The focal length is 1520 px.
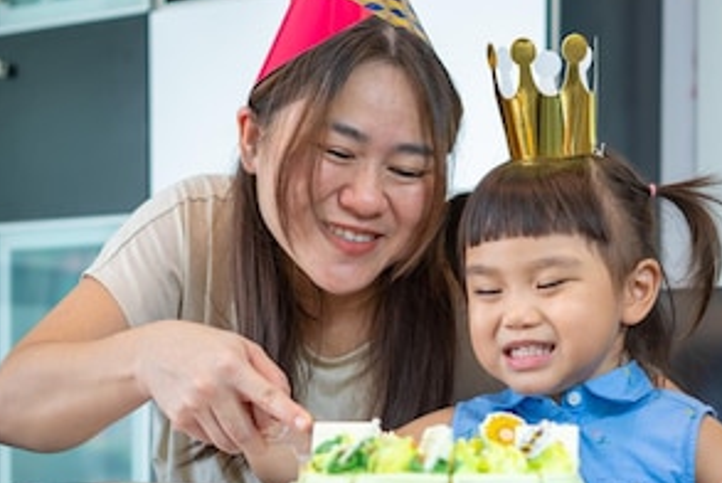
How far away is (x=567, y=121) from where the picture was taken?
1504 millimetres

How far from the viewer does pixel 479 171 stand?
299 centimetres

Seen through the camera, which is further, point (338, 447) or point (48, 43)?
point (48, 43)

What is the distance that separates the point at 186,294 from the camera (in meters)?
1.72

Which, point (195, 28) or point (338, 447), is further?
point (195, 28)

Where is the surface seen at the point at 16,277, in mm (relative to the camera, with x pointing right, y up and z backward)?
(-843, -88, -3816)

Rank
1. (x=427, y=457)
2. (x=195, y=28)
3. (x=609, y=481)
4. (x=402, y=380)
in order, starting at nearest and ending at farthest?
(x=427, y=457), (x=609, y=481), (x=402, y=380), (x=195, y=28)

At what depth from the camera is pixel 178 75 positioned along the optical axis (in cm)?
346

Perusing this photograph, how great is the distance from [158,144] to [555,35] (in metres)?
1.03

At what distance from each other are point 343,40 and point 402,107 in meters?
0.09

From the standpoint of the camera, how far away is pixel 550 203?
4.71 ft

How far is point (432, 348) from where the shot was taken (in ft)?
5.40

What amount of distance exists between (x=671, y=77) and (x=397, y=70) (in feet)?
5.91

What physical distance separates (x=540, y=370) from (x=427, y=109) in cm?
31

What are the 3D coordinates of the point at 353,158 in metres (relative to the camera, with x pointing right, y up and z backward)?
(-0.01, 0.08, -1.53)

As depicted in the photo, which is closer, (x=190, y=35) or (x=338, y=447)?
(x=338, y=447)

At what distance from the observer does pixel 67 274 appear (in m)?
3.70

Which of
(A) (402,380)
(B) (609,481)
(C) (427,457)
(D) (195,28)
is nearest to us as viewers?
(C) (427,457)

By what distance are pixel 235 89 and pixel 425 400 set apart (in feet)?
6.06

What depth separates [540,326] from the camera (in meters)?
1.39

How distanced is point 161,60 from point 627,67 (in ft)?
3.54

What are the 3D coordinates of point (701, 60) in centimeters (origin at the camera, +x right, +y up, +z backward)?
(73, 39, -320)

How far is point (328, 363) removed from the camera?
1662mm
